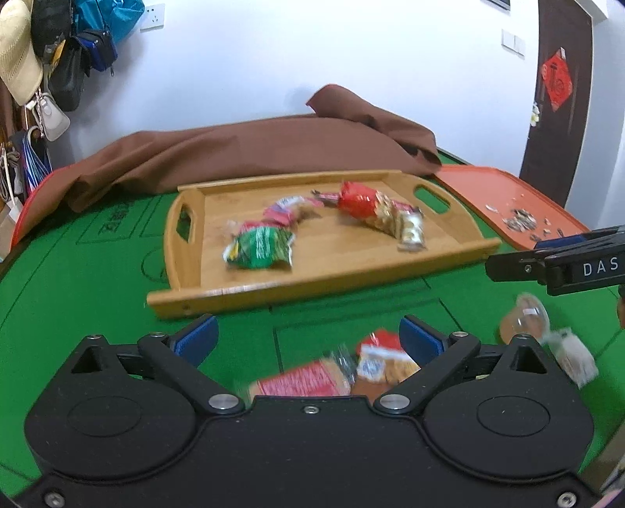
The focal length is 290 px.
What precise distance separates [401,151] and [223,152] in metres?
0.350

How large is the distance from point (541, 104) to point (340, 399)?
6.144 ft

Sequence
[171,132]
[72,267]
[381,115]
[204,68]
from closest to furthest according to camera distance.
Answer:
[72,267] < [171,132] < [381,115] < [204,68]

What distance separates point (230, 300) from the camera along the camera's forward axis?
226mm

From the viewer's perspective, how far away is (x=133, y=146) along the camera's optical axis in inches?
17.75

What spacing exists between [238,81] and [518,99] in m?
1.267

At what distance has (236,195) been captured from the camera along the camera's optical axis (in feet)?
1.367

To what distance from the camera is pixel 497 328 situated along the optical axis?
0.730 ft

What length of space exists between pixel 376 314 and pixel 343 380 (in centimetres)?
7.7

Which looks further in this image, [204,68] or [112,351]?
[204,68]

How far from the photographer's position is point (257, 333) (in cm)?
22.1

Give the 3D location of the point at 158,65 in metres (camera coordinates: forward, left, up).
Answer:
(0.729, 0.505, 0.600)

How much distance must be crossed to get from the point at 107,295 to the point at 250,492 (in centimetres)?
28.4

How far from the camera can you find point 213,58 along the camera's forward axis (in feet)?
2.522

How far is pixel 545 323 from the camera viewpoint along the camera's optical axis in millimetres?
177

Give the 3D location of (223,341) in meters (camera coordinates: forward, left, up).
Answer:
(0.211, 0.068, -0.073)

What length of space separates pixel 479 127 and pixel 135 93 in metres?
1.385

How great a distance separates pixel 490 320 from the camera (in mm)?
232

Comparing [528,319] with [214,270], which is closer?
[528,319]

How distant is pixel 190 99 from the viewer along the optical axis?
2.707 ft

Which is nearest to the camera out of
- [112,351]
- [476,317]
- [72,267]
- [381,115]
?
[112,351]

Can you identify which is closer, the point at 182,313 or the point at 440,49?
the point at 182,313

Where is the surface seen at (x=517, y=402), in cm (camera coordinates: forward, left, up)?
(4.9, -4.9, -3.7)
